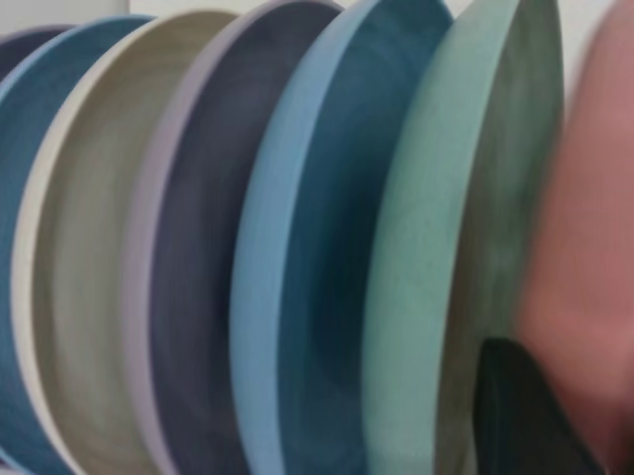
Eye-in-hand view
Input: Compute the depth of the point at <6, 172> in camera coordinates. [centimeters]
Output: 21.3 centimetres
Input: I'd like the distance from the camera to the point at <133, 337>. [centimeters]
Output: 16.8 centimetres
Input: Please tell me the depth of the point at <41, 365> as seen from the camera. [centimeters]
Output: 18.5 centimetres
